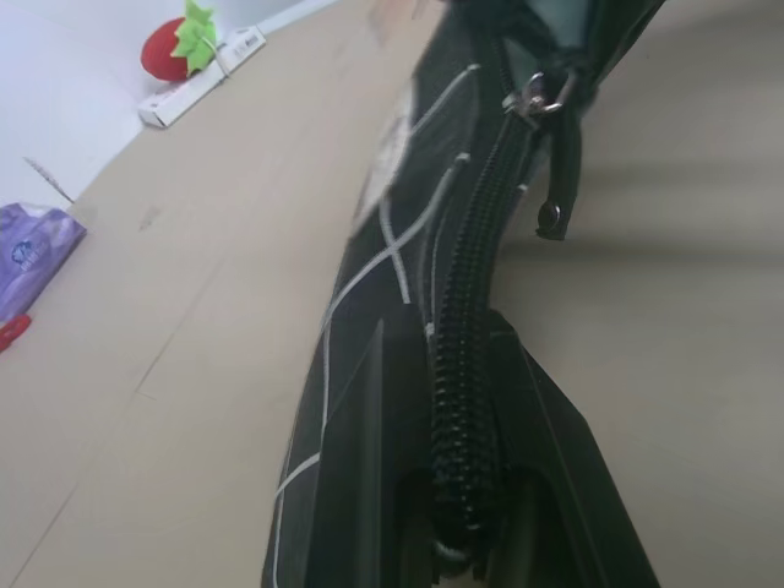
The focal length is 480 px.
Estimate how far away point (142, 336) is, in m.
0.29
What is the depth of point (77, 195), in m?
0.61
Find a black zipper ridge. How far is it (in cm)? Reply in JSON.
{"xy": [467, 456], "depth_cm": 6.2}
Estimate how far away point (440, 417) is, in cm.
6.5
